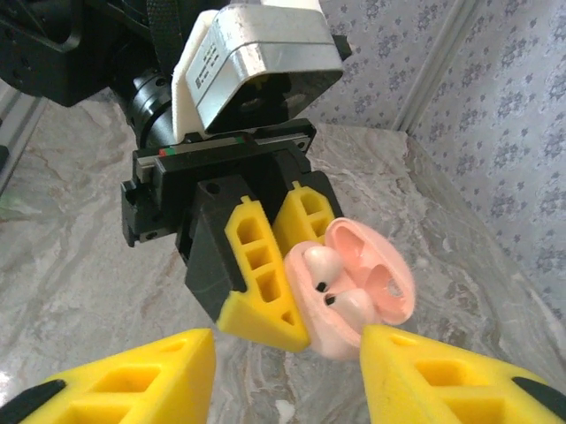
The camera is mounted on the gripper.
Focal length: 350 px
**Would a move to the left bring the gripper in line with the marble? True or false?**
true

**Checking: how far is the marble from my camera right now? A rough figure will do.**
14 inches

